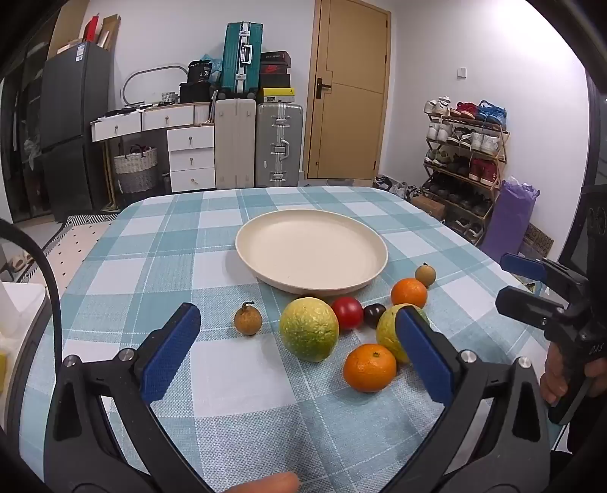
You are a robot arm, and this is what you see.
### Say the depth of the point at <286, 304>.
0.29 metres

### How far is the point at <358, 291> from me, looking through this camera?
0.32 metres

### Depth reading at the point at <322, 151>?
2.59 metres

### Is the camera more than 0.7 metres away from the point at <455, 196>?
yes

